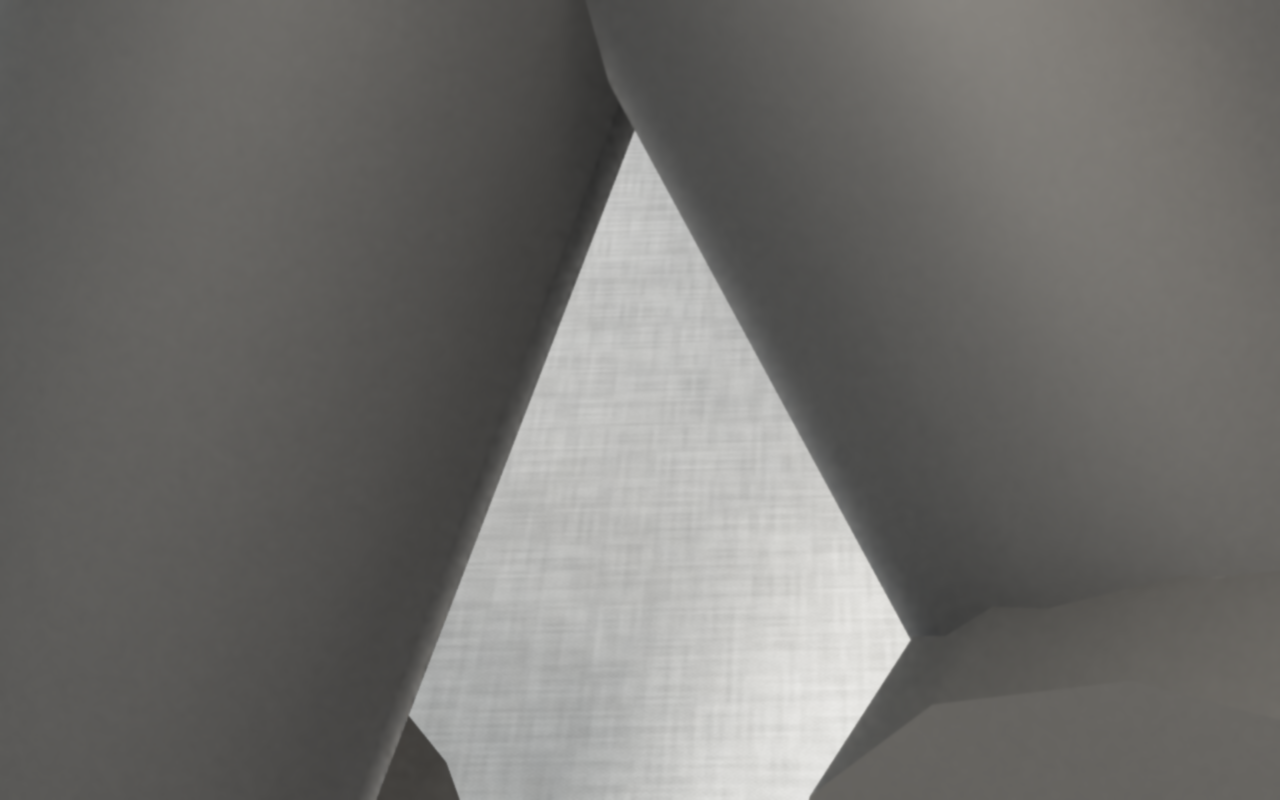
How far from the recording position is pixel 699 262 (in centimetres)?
78.0

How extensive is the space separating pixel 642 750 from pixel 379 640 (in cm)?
29.3

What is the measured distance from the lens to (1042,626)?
0.248m

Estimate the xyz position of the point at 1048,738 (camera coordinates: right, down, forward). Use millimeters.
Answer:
(40, 33, 239)

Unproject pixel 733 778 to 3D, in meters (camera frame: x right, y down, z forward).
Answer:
(0.022, 0.089, 0.572)

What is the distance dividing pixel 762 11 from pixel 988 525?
0.192 feet

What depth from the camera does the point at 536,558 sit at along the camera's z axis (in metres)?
0.651

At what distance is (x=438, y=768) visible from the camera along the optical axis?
370mm

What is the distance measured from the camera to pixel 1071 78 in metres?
0.228

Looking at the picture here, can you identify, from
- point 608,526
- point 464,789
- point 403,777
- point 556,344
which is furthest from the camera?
point 556,344

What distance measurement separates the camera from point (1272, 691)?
0.228 meters

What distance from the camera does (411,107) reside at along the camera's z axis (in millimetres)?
248

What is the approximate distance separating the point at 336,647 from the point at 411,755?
0.081 metres

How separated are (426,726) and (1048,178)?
389 mm

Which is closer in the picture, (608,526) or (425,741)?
(425,741)

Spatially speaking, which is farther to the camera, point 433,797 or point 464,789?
point 464,789

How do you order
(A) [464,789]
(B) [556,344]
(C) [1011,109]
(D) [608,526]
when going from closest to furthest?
(C) [1011,109], (A) [464,789], (D) [608,526], (B) [556,344]

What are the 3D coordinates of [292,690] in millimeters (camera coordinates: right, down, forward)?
(-41, 35, 291)

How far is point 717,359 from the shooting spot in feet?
2.394

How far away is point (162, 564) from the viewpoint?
0.275 meters

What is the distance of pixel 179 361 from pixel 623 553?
1.291 feet
